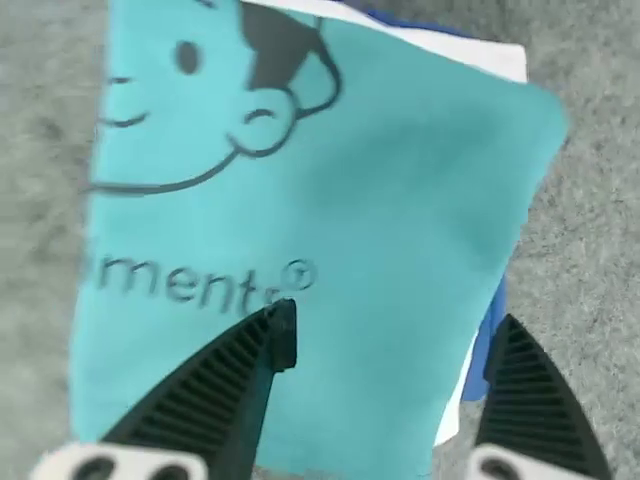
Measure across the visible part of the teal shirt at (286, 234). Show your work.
Real size ≈ 14.5 cm
Opposite edges: (87, 212), (507, 260)
Size in pixels = sqrt((507 - 87)^2 + (260 - 212)^2) = 423 px
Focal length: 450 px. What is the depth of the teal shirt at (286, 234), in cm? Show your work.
Depth = focal length * real size / size in pixels = 450 * 14.5 / 423 = 15.4 cm
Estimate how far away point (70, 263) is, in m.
0.214
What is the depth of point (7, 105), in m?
0.200
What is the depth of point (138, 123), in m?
0.159
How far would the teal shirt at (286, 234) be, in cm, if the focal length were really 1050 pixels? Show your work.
Depth = focal length * real size / size in pixels = 1050 * 14.5 / 423 = 36.0 cm
